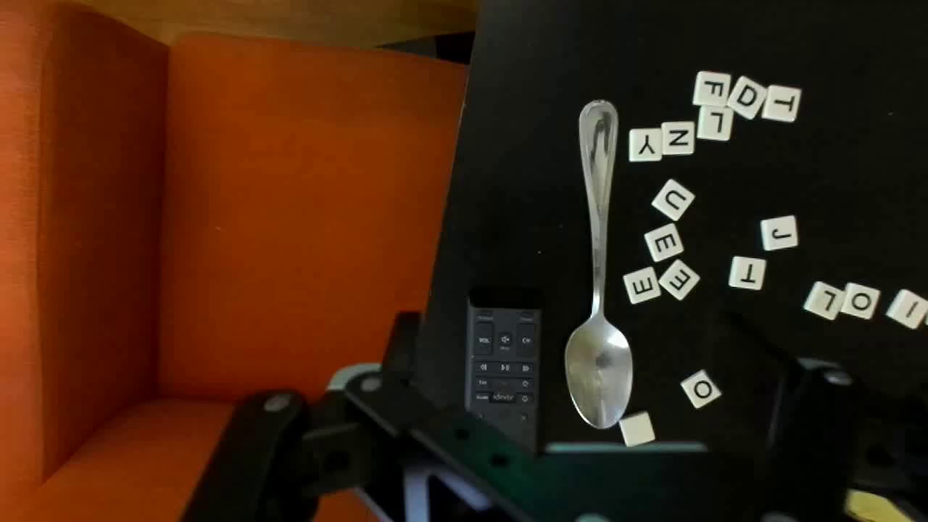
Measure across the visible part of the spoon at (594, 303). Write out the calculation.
Actual span ~ 19.1 cm
Edges: (583, 109), (602, 428)
Span in the image = sqrt((602 - 583)**2 + (428 - 109)**2) = 320 px
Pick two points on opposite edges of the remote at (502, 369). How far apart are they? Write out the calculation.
Actual span ~ 4.2 cm
Edges: (467, 369), (539, 371)
Span in the image = sqrt((539 - 467)**2 + (371 - 369)**2) = 72 px
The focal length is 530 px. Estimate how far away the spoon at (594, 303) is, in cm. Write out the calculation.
Depth = focal length * actual span / span in the image = 530 * 19.1 / 320 = 31.6 cm
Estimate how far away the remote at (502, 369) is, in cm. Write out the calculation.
Depth = focal length * actual span / span in the image = 530 * 4.2 / 72 = 30.9 cm
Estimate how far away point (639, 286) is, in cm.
32.8
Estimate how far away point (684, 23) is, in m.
0.31
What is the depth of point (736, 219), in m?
0.32
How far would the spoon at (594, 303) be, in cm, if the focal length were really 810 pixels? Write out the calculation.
Depth = focal length * actual span / span in the image = 810 * 19.1 / 320 = 48.3 cm
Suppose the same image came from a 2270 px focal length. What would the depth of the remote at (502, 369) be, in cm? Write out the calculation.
Depth = focal length * actual span / span in the image = 2270 * 4.2 / 72 = 132.4 cm
